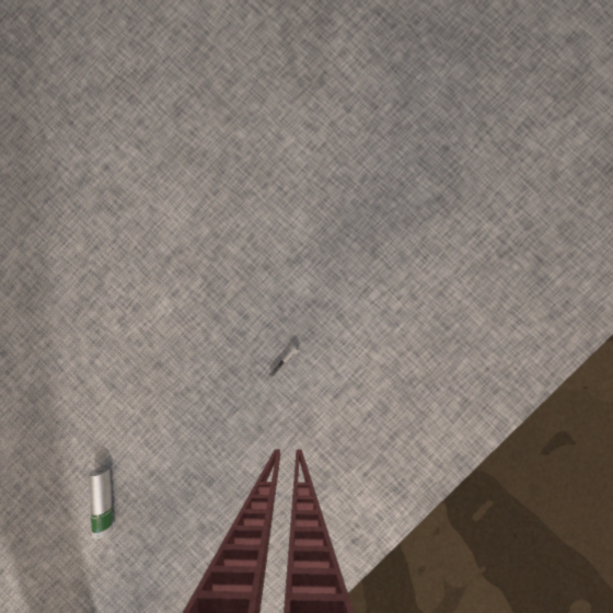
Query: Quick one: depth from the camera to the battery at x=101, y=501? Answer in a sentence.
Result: Seen from the camera, the battery at x=101, y=501 lies at a depth of 0.290 m.
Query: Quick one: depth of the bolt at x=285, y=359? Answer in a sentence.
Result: Seen from the camera, the bolt at x=285, y=359 lies at a depth of 0.290 m.
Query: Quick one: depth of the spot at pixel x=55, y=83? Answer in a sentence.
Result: Seen from the camera, the spot at pixel x=55, y=83 lies at a depth of 0.303 m.
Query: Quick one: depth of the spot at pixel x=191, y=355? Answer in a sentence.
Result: Seen from the camera, the spot at pixel x=191, y=355 lies at a depth of 0.301 m.
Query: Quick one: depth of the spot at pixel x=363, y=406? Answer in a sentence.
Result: Seen from the camera, the spot at pixel x=363, y=406 lies at a depth of 0.295 m.
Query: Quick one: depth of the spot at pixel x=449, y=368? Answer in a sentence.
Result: Seen from the camera, the spot at pixel x=449, y=368 lies at a depth of 0.291 m.
